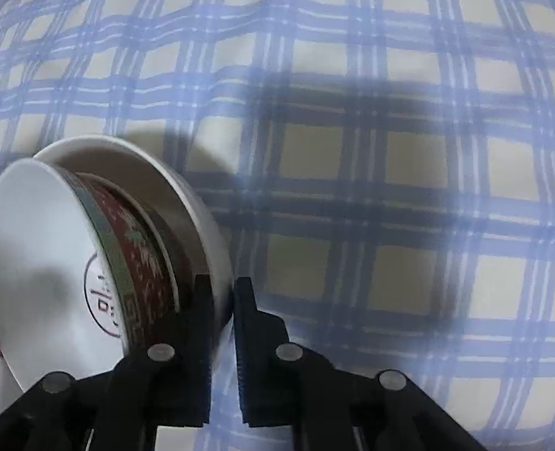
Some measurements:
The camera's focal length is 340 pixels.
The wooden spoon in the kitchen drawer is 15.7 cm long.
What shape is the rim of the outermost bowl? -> Round
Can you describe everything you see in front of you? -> A few bowls are nested together and tipped on their side at the left, with white surfaces and a colourful pattern on one of them. They rest on a blue and white checked cloth. The dark jaws of a gripper reach in from the bottom, with one on either side of a bowl's rim.
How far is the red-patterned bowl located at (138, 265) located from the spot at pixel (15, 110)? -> 20.7 centimeters
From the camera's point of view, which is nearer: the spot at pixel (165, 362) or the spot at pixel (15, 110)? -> the spot at pixel (165, 362)
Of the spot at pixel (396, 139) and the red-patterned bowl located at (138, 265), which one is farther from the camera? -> the spot at pixel (396, 139)
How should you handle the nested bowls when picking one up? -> Grip the rim gently but firmly, since the bowls look like they could chip or crack.
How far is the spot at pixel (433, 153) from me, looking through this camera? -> 14.3 centimeters
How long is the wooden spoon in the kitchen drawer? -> The wooden spoon is 15.7 cm long.
